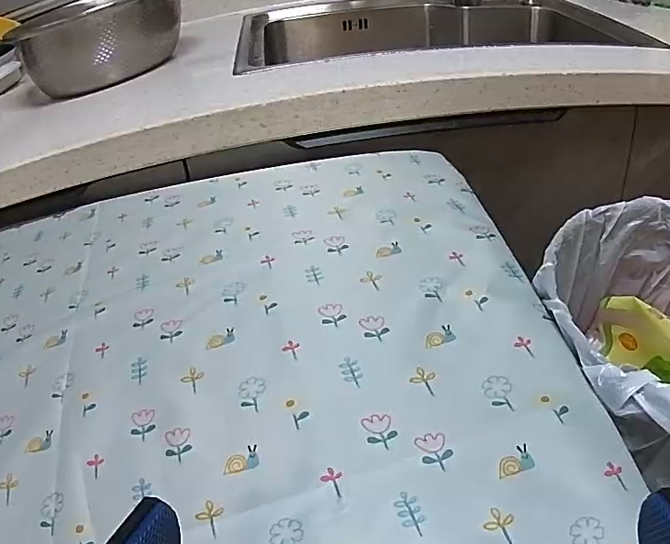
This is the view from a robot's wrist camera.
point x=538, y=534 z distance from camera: 22 cm
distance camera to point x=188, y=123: 52 cm
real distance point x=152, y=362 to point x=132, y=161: 26 cm
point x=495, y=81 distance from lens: 53 cm
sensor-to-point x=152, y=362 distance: 34 cm
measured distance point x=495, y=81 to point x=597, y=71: 12 cm
